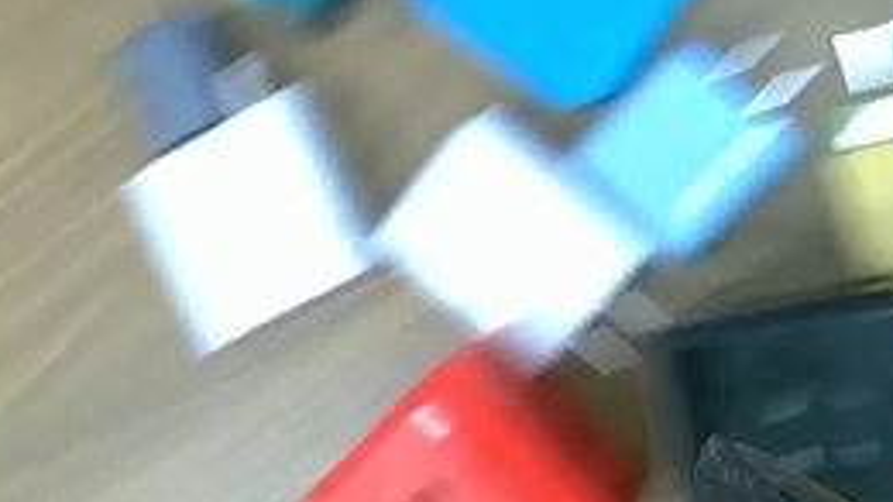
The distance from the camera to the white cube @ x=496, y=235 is 0.36 metres.
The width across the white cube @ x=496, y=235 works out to 0.06 metres.
